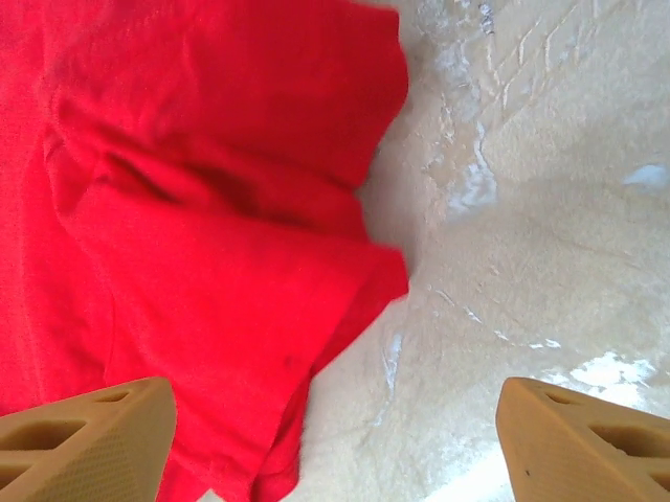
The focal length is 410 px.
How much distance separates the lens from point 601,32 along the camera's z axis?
0.112 meters

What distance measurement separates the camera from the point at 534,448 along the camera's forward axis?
0.251 ft

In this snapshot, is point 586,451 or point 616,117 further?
point 616,117

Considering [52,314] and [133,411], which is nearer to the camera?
[133,411]

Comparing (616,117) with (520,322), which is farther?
(520,322)

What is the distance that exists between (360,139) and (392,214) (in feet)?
0.096

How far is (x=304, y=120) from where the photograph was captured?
139 mm

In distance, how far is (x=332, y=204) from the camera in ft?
0.479

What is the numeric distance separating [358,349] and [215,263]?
6.9 centimetres

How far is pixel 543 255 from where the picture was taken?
0.424 ft

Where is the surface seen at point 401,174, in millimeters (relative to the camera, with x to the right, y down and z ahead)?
(24, -26, 146)

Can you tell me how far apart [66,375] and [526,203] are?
24.4 cm

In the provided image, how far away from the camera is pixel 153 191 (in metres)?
0.145

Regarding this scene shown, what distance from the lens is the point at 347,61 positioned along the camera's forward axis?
13.5 cm

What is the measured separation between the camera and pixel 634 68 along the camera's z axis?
4.35 inches

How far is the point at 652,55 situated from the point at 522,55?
1.25 inches

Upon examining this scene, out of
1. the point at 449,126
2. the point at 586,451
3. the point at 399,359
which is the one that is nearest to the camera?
the point at 586,451

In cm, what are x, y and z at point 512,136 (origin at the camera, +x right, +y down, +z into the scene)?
(5.6, -3.5, 12.7)

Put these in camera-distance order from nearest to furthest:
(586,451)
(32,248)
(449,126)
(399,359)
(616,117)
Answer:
(586,451) < (616,117) < (449,126) < (399,359) < (32,248)

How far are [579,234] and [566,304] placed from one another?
0.022 meters

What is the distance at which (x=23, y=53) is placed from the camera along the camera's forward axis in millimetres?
217

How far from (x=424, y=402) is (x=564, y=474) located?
0.094 m

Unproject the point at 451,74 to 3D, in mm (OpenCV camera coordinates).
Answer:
(38, -56, 132)
